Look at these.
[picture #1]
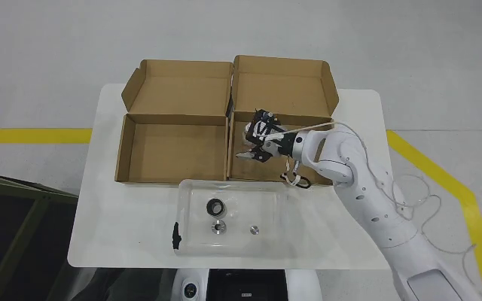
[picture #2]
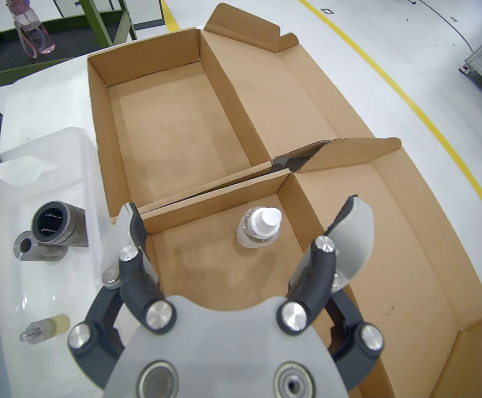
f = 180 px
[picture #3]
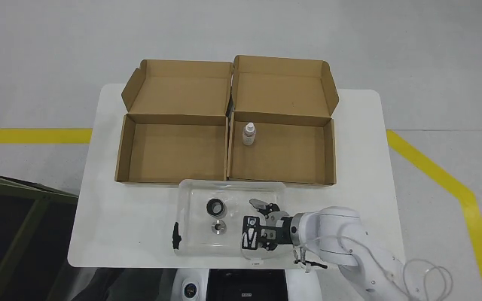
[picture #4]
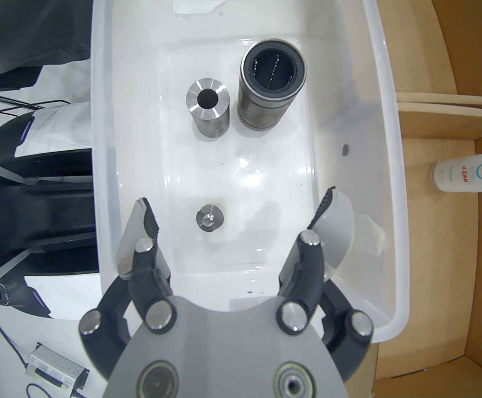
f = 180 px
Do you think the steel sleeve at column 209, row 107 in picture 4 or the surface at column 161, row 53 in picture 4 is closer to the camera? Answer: steel sleeve at column 209, row 107 in picture 4
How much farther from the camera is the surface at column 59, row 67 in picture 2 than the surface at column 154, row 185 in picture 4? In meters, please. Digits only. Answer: 0.180
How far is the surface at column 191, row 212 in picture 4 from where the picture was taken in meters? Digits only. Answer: 0.204
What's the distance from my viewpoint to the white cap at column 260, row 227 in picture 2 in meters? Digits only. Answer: 0.151
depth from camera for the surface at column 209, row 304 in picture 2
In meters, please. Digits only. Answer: 0.236
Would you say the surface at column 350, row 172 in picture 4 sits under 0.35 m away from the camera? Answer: yes
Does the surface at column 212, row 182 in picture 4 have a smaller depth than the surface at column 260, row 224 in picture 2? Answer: no
